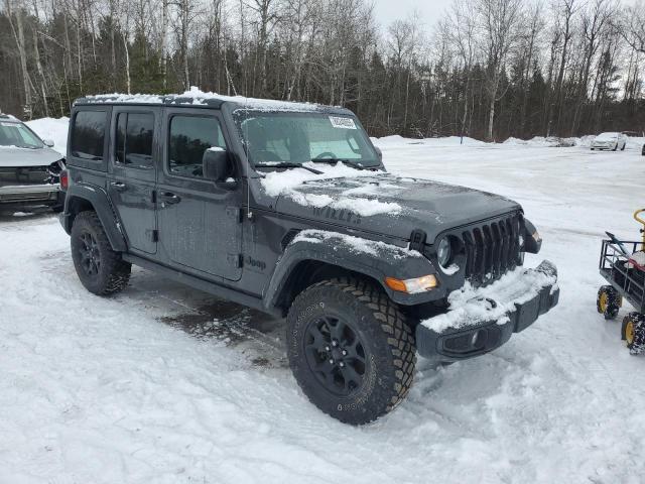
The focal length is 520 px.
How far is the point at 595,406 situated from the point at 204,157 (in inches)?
119

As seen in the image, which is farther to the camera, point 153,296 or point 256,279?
point 153,296

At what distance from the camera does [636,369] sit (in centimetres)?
386

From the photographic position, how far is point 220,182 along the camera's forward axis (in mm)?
3727

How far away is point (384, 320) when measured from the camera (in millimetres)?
2908

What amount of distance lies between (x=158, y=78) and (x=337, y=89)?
19.0 meters

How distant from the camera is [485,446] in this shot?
2936mm

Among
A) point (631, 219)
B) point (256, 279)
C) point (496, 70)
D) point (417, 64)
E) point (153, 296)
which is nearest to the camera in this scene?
point (256, 279)

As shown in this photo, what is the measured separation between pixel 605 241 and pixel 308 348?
341 centimetres

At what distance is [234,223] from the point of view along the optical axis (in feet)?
12.4

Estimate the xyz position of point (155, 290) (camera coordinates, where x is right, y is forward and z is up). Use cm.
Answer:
(-178, 554, -52)

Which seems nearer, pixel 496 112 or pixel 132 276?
pixel 132 276

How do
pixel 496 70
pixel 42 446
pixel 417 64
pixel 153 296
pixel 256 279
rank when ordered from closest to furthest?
pixel 42 446 < pixel 256 279 < pixel 153 296 < pixel 496 70 < pixel 417 64

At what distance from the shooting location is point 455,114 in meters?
53.4

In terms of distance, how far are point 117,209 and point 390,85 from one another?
50.1m

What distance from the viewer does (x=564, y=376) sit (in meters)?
3.71

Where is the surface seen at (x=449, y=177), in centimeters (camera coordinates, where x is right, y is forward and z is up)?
(372, 1516, 187)

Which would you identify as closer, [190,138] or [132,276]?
[190,138]

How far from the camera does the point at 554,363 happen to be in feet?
12.8

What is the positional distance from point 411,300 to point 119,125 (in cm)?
341

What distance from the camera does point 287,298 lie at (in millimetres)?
3529

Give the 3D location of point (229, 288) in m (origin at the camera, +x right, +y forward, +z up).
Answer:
(-0.71, 3.96, -0.36)

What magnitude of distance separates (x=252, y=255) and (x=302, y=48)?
32491 millimetres
